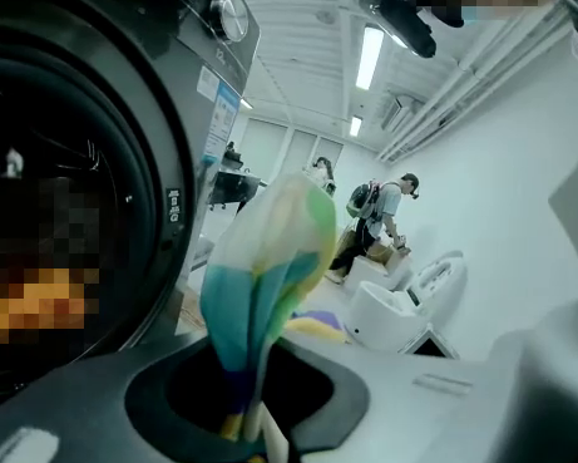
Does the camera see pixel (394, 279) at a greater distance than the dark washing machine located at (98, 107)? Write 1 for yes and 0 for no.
1
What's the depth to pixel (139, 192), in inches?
6.8
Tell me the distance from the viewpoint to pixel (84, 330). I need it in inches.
6.2
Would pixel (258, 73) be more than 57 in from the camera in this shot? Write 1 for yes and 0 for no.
1
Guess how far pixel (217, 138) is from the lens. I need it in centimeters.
24.4
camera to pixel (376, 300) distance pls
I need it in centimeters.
140.9
